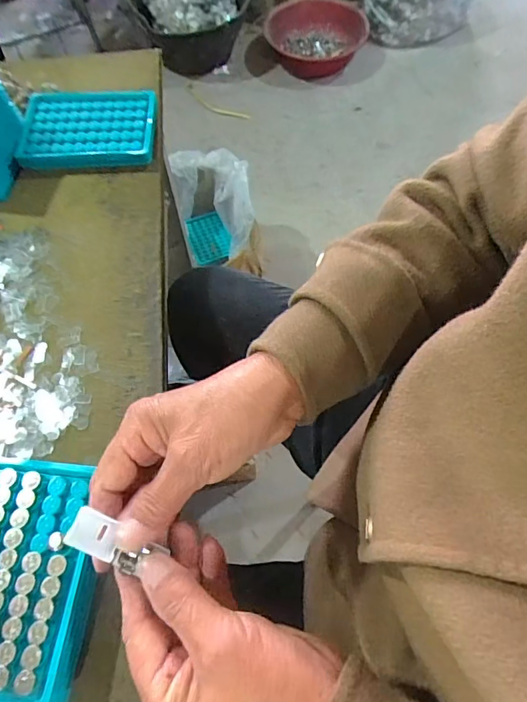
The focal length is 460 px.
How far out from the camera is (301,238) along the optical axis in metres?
1.33

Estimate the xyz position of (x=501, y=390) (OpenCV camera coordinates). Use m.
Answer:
(0.096, 0.016, 0.185)

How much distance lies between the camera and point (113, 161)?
0.45 m

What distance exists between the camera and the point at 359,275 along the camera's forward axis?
27.2 centimetres

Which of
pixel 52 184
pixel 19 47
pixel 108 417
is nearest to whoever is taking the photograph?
pixel 108 417

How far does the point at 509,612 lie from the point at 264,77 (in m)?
1.85

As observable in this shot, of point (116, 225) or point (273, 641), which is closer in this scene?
point (273, 641)

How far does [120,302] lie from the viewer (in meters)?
0.39

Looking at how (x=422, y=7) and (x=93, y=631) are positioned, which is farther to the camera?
(x=422, y=7)

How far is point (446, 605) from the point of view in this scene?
0.18 meters

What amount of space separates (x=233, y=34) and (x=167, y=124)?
47.7 cm

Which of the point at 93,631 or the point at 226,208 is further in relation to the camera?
the point at 226,208

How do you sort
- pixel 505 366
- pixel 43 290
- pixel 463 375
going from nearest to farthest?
pixel 505 366, pixel 463 375, pixel 43 290

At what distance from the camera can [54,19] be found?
171.4cm

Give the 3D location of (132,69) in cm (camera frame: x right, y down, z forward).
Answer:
(-15.3, -32.9, 53.3)

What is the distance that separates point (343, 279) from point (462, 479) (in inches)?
5.00

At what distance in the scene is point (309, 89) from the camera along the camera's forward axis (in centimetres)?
161.5

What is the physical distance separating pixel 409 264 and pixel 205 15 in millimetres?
1645

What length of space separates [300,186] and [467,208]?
47.89 inches

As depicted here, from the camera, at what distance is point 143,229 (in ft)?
1.40

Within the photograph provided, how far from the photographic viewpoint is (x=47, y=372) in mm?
362

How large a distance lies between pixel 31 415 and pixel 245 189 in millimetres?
733

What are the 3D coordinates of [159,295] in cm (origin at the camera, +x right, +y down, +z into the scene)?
(-8.9, -4.8, 39.3)
